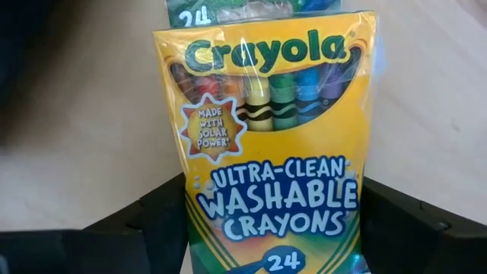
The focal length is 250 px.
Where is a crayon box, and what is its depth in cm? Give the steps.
Pixel: (266, 137)
Edge pixels: (175, 136), (369, 136)
Size in pixels = 369 - 175 = 194 px
Real size ~ 6.5 cm
Distance = focal length * real size / size in pixels = 250 * 6.5 / 194 = 8.4 cm
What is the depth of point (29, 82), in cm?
10.7
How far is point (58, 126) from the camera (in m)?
0.111
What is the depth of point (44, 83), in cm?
10.7
